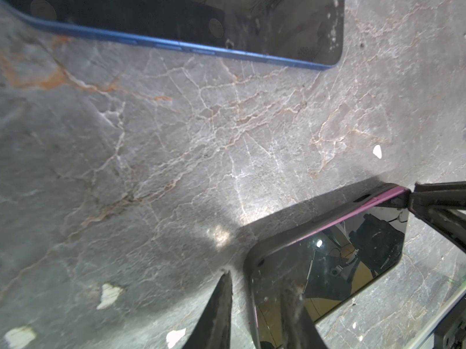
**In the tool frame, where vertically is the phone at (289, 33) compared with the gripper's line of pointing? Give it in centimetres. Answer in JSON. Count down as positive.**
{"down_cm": -10.3}

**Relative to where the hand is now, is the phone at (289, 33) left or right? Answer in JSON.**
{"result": "right"}

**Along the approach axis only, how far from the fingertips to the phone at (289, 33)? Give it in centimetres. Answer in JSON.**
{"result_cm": 5.9}

